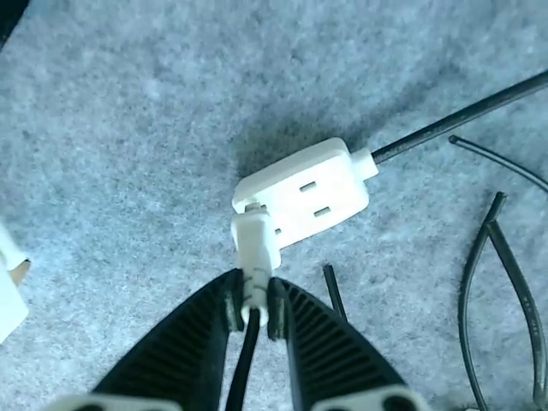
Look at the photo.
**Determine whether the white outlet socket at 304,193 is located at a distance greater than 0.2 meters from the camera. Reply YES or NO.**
NO

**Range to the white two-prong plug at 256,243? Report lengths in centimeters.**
Around 12.9 centimeters.

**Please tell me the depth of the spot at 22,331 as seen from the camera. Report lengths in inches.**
Roughly 8.3 inches.

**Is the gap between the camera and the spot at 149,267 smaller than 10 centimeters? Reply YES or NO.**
NO

